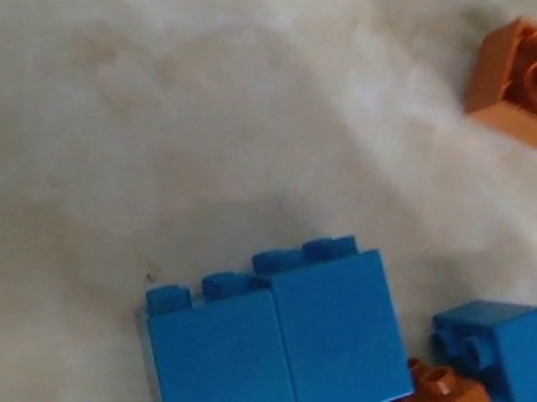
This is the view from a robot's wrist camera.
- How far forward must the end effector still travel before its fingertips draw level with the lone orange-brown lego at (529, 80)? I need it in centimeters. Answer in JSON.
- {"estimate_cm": 12.3}
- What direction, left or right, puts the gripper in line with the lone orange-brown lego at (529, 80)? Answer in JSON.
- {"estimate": "right"}
